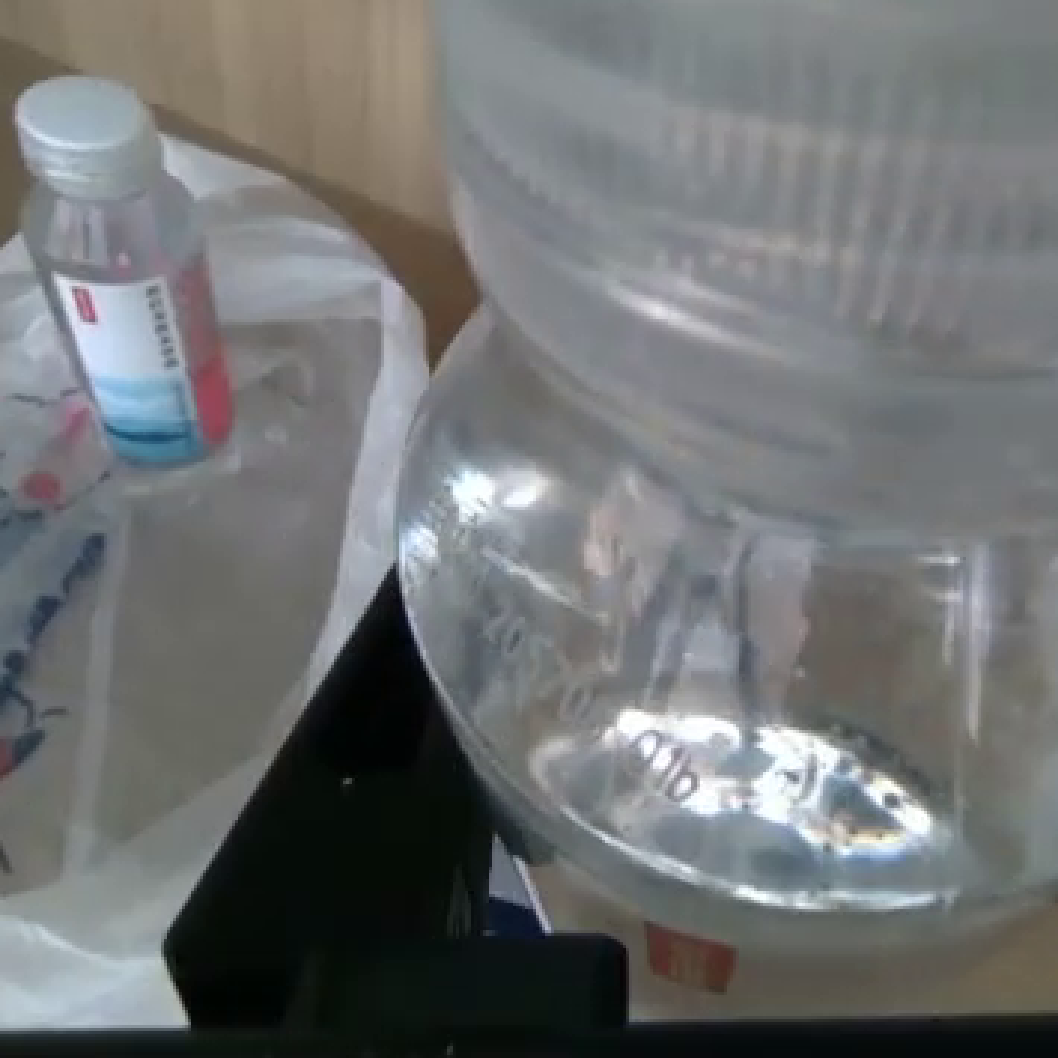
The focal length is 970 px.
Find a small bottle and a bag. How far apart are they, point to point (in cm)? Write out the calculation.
Small bottle: pixel (108, 219), depth ≈ 33.0 cm
Bag: pixel (61, 624), depth ≈ 40.2 cm
Gap in the image plane ≈ 16.0 cm
Depth gap = 40.2 - 33.0 = 7.2 cm
Total distance = sqrt(gap in the image plane^2 + depth gap^2) = sqrt(16.0^2 + 7.2^2) = 17.5 cm
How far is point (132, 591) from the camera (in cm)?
41.8
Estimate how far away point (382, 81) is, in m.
0.443
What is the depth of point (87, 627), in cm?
40.5
